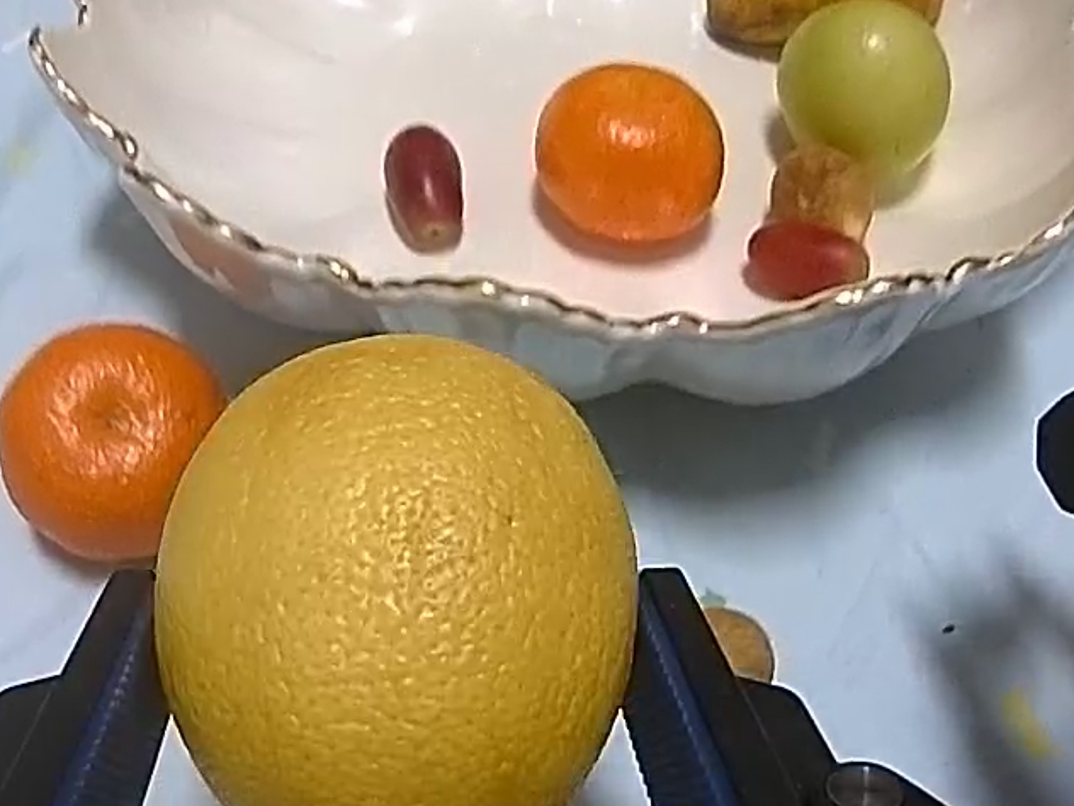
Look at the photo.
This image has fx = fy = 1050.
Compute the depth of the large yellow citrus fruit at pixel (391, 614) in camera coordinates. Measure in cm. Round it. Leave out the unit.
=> 9
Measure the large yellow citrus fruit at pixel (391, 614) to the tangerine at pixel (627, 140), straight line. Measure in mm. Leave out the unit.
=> 168
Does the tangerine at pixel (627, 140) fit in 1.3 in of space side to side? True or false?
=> false
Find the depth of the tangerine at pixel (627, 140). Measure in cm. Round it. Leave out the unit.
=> 23
